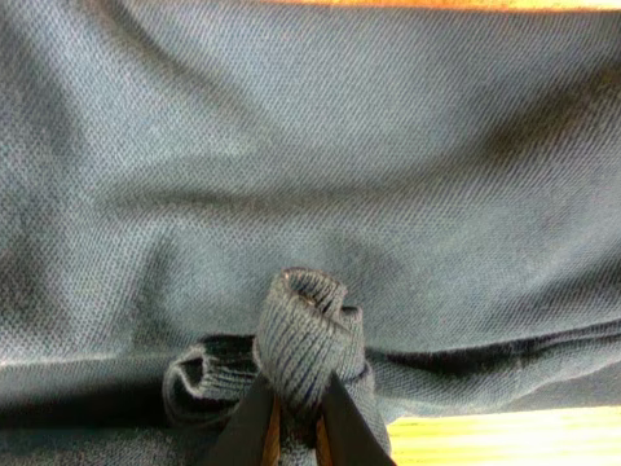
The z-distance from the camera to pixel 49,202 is 4.0 inches.
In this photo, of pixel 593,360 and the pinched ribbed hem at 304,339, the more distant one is pixel 593,360.
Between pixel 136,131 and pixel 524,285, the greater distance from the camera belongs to pixel 524,285.
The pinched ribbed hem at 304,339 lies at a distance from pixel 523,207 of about 3.0 inches.
